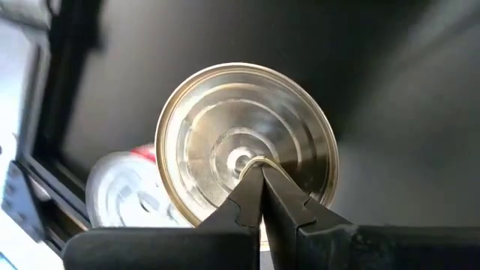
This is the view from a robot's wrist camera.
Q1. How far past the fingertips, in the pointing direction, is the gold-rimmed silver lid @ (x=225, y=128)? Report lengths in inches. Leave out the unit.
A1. 0.9

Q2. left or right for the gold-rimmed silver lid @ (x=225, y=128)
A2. left

